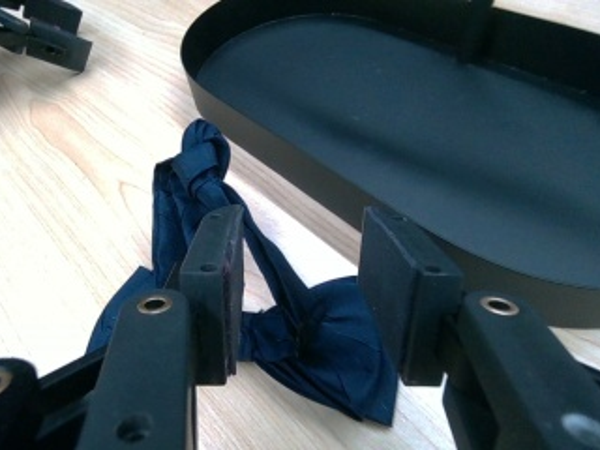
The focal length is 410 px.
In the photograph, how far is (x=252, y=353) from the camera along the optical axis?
0.149 m

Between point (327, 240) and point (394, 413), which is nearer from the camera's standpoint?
point (394, 413)

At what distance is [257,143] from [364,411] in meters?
0.132

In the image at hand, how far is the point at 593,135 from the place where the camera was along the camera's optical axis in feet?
0.695

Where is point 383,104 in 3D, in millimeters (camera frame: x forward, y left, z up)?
(239, -48, 70)

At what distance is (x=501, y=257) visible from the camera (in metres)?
0.174

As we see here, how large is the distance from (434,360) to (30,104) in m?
0.310

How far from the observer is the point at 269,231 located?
191mm

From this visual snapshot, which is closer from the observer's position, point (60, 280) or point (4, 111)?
point (60, 280)

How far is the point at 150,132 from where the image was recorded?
0.243 metres

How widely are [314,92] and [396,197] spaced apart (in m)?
0.095

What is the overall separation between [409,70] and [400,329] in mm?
217

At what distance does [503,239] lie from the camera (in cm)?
18.0

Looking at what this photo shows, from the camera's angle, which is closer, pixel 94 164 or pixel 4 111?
pixel 94 164

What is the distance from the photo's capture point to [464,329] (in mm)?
70

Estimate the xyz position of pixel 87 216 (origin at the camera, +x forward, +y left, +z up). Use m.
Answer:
(0.204, 0.111, 0.004)

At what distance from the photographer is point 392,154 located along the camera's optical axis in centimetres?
21.4

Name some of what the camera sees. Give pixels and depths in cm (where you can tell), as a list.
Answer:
- tray (435,120): 22.7 cm
- bow tie (323,342)
